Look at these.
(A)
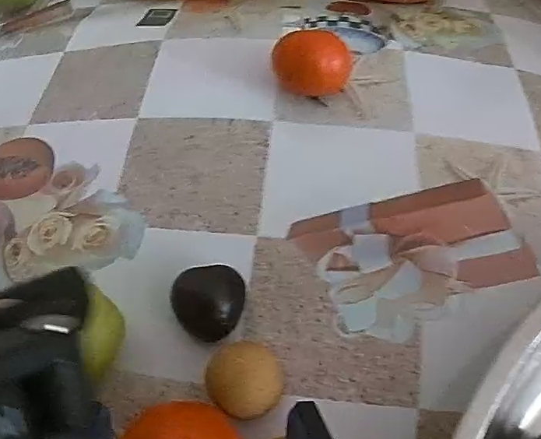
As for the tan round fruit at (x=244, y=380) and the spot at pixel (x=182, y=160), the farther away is the spot at pixel (x=182, y=160).
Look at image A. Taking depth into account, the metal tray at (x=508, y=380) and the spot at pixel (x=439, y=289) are 5.5 centimetres apart.
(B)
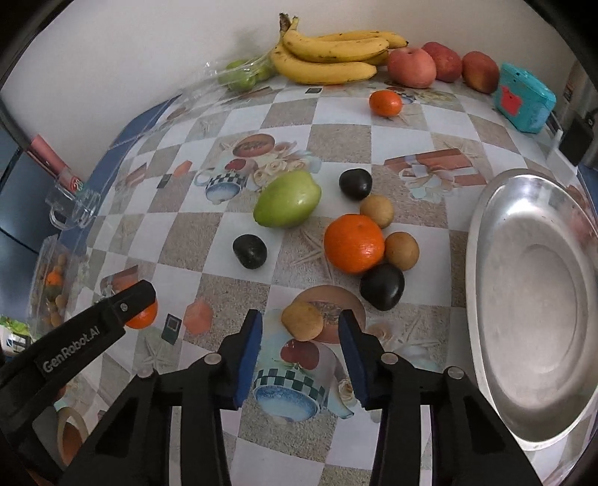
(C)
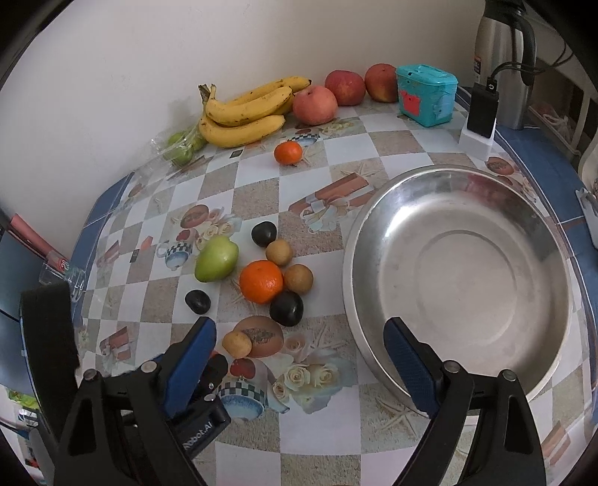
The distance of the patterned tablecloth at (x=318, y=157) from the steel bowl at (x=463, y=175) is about 18.8 centimetres.
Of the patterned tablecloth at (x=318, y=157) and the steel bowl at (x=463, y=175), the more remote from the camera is the patterned tablecloth.
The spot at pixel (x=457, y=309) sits 15.9 centimetres from the camera.
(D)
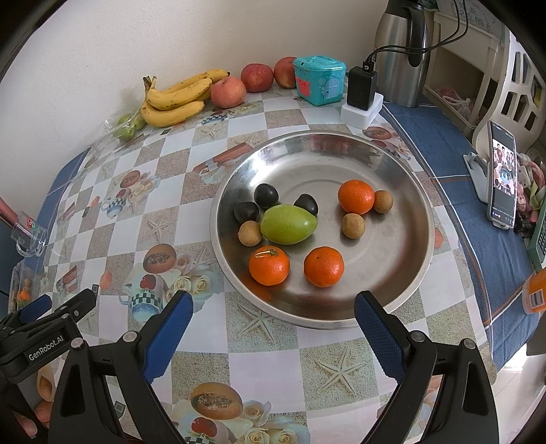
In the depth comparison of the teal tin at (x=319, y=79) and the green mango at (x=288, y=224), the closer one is the green mango.
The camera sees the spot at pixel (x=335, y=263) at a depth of 17.2 centimetres.
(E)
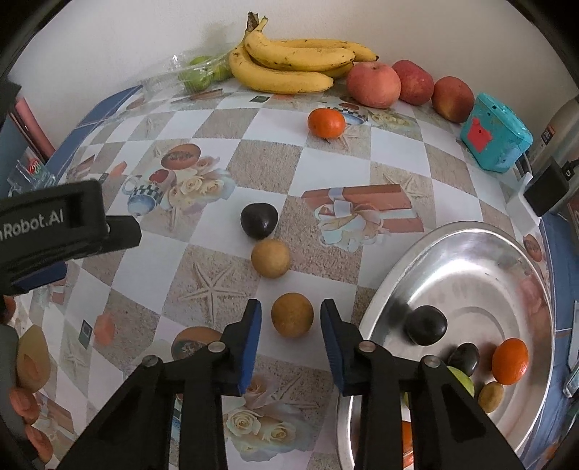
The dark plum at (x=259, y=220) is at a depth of 15.3 centimetres.
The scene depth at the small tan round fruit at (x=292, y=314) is 12.1 centimetres.
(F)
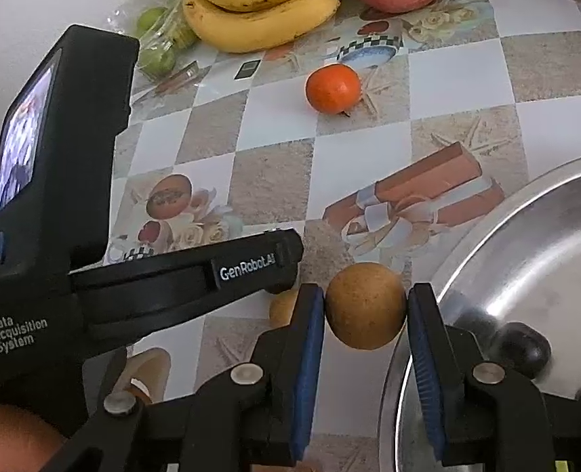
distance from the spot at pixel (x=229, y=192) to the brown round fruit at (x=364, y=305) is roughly 20.1 centimetres
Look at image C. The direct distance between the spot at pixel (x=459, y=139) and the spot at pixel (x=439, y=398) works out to 32.6 centimetres.
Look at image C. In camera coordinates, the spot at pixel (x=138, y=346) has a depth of 22.9 centimetres.
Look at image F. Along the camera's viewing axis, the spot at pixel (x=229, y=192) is 29.9 centimetres out.
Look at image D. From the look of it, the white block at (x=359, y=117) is 27.8 centimetres from the camera.
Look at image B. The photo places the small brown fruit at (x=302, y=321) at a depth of 13.7 centimetres.
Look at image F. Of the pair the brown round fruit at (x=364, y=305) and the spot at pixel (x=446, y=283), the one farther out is the spot at pixel (x=446, y=283).
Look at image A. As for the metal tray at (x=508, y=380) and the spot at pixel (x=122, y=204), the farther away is the spot at pixel (x=122, y=204).
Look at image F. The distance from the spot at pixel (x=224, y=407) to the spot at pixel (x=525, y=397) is 5.5 centimetres.
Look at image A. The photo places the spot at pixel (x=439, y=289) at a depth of 17.6 centimetres.
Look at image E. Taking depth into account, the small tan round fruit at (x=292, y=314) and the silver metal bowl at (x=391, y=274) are 6.1 centimetres apart.
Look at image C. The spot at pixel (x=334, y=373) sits 16.7 centimetres from the camera.
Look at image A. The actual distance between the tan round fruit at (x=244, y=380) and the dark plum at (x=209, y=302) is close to 3.1 centimetres.
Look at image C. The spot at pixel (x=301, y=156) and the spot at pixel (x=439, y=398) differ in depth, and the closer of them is the spot at pixel (x=439, y=398).
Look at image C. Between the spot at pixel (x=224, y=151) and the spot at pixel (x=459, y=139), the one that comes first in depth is the spot at pixel (x=459, y=139).
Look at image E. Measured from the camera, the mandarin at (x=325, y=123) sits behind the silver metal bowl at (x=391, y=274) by 6.4 centimetres.
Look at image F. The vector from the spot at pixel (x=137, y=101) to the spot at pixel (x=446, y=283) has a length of 40.0 centimetres.
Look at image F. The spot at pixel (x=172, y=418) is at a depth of 7.5 centimetres.
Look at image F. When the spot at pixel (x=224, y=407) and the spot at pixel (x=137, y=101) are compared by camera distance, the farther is the spot at pixel (x=137, y=101).
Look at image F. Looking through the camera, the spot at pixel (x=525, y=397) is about 6.3 centimetres away.
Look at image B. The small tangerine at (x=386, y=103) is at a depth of 19.0 centimetres.
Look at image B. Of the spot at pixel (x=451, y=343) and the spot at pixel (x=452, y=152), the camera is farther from the spot at pixel (x=452, y=152).
